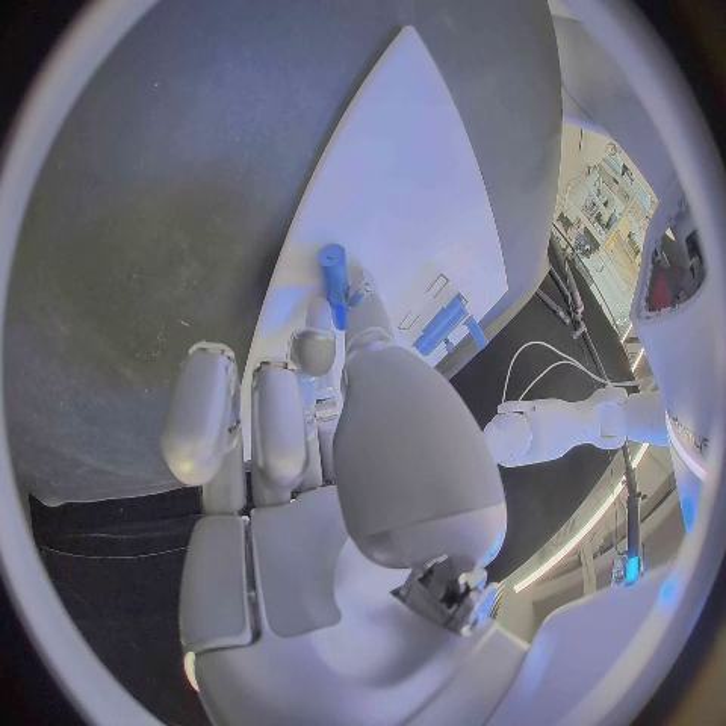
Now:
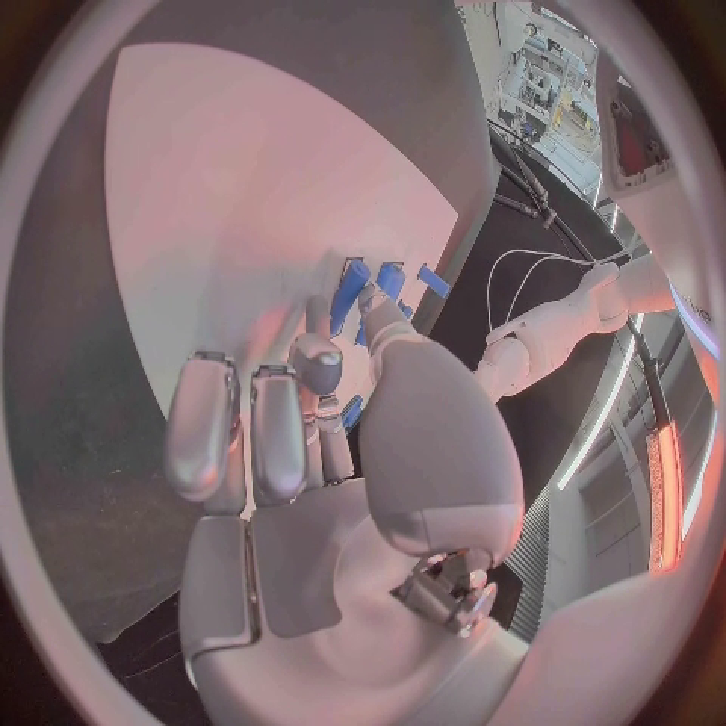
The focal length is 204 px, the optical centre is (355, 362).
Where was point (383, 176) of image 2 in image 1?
[480, 230]
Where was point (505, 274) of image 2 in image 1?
[528, 361]
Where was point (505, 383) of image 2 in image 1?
[506, 452]
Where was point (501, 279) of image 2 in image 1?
[523, 363]
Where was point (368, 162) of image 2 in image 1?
[477, 215]
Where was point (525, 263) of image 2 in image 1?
[547, 359]
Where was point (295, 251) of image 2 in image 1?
[420, 245]
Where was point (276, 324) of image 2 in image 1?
[382, 288]
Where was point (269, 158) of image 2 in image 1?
[440, 176]
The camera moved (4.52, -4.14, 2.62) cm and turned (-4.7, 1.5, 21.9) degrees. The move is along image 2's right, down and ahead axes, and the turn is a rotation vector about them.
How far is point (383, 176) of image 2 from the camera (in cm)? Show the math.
Match in image 1: (480, 230)
Lens distortion: too large to triangulate
Depth ≈ 11.8 cm
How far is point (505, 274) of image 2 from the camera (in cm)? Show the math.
Match in image 1: (528, 361)
Lens distortion: too large to triangulate
Depth ≈ 58.3 cm
